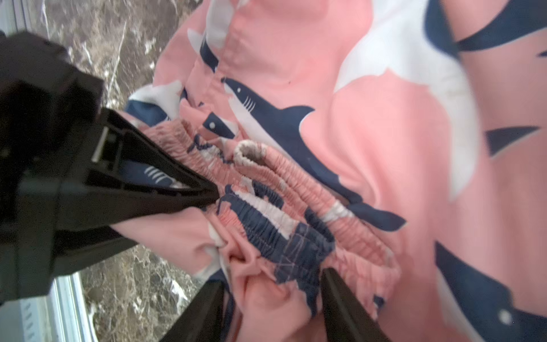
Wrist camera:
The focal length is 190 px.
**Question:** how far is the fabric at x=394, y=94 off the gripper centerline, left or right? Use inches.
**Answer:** Estimate: 2.6 in to the right.

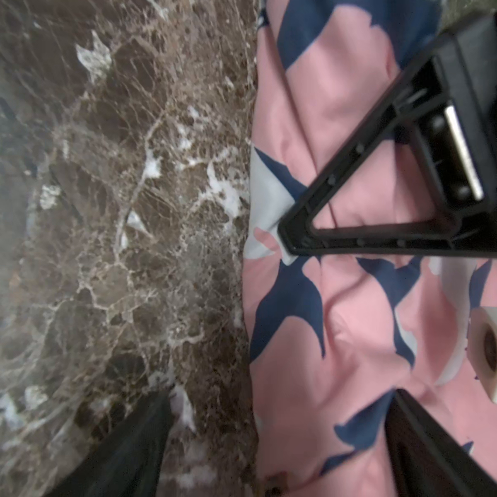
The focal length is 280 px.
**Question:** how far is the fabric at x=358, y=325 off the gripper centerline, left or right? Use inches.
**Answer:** Estimate: 1.3 in to the right.

